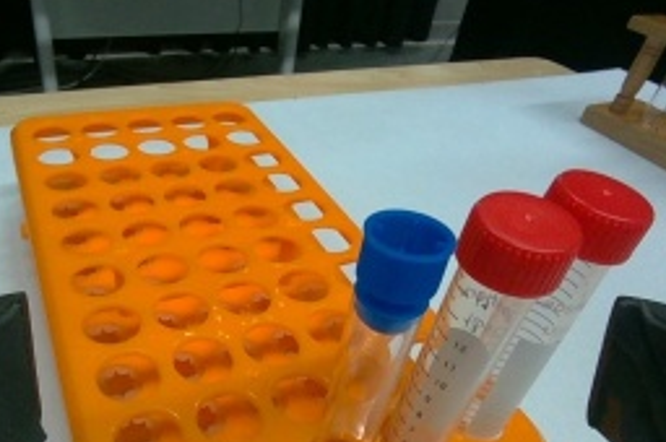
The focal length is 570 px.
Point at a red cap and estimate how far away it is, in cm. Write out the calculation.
Position in the image: (521, 235)
Opposite edges: (469, 219), (567, 268)
Span in the image = √((567 - 469)² + (268 - 219)²) = 110 px
Real span ≈ 1.9 cm
Distance from the camera = focal length · real span / span in the image = 570 · 1.9 / 110 = 9.8 cm
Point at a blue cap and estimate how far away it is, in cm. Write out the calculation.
Position in the image: (407, 248)
Opposite edges: (390, 331), (414, 214)
Span in the image = √((414 - 390)² + (331 - 214)²) = 119 px
Real span ≈ 2.2 cm
Distance from the camera = focal length · real span / span in the image = 570 · 2.2 / 119 = 10.5 cm
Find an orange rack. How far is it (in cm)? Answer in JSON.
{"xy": [196, 240], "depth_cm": 21.4}
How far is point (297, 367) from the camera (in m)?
0.17
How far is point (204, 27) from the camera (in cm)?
172.5
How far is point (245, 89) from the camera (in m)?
0.50
